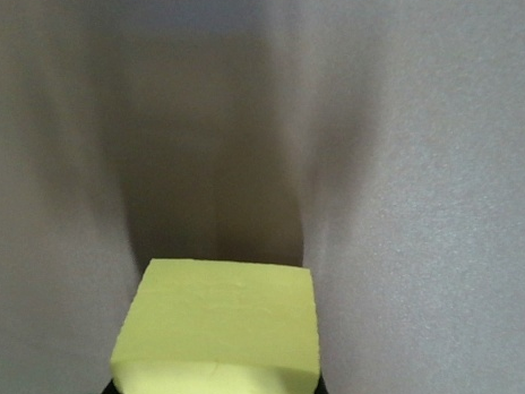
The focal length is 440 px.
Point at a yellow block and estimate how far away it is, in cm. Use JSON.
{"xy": [215, 360], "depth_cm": 12.0}
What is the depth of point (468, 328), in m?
0.181
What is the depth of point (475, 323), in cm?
18.0
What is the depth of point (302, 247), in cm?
17.9
